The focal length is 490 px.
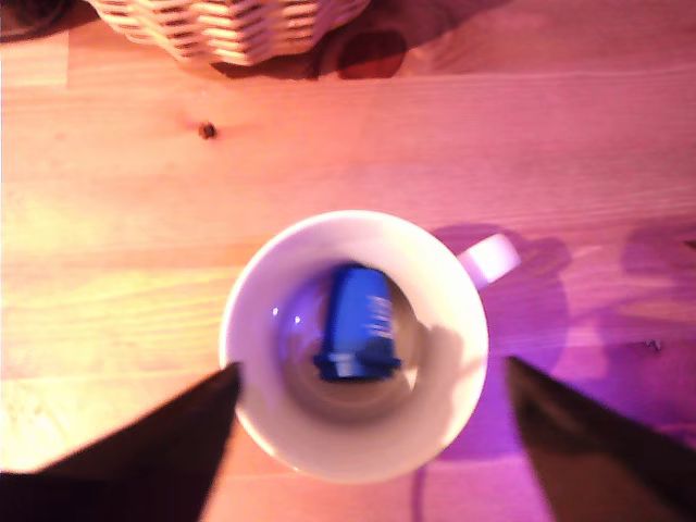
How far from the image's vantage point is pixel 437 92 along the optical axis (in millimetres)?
254

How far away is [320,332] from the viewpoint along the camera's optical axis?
0.731ft

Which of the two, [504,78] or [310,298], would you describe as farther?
[504,78]

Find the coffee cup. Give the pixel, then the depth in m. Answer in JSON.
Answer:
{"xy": [353, 342], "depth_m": 0.189}

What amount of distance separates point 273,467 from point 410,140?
168mm

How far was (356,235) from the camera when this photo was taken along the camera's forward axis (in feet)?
0.57

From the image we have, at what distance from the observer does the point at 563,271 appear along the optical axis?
0.24 m

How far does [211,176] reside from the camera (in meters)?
0.24

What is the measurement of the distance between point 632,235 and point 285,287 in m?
0.17

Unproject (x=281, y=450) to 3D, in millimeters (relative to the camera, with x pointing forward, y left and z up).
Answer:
(145, 19, -56)

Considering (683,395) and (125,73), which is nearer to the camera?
(683,395)

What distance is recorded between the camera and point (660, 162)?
248mm

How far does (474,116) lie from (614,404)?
152mm

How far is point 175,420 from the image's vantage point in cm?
9.9

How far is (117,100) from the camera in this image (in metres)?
0.25

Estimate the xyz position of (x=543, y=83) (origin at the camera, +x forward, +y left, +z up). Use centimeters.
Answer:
(25.5, -10.1, 9.2)

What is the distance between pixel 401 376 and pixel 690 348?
13.7cm
